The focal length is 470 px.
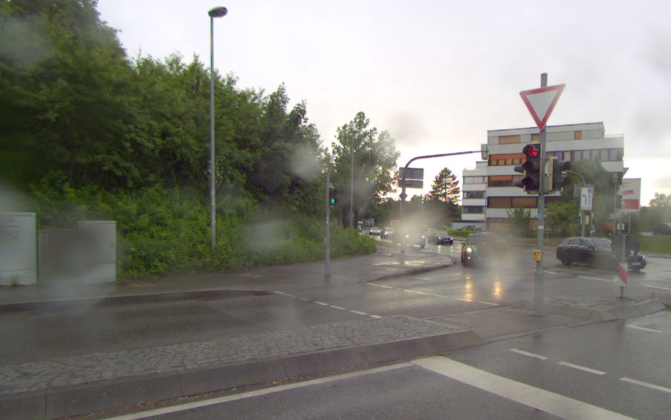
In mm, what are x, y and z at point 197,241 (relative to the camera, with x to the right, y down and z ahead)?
(-4308, 963, 14911)

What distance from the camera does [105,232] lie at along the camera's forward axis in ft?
38.9

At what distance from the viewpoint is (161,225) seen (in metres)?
15.4

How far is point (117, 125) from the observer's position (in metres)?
15.0

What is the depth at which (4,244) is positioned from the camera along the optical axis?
10.7 m

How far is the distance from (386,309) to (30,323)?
8052mm

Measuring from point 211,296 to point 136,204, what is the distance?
622cm

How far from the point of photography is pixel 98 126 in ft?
48.4

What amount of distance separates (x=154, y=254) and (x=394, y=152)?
3660 centimetres

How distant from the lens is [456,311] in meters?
8.22

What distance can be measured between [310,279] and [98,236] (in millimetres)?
5518

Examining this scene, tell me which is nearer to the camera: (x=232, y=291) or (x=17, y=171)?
(x=232, y=291)

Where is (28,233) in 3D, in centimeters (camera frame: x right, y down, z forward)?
(-685, 51, 1090)

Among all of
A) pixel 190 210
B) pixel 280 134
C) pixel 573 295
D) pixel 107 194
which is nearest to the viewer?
pixel 573 295

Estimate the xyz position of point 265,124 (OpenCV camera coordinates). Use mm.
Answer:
(-3293, -3894, 22646)

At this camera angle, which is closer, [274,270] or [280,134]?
[274,270]

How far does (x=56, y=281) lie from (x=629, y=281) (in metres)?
12.9

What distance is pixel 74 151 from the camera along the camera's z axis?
1433 centimetres

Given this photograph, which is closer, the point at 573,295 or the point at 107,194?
the point at 573,295

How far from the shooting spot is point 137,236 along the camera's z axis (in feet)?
43.5

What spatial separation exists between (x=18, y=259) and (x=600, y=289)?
13.0 m

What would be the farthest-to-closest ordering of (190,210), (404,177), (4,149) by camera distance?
(404,177) → (190,210) → (4,149)

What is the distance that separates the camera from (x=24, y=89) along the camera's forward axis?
42.9 feet
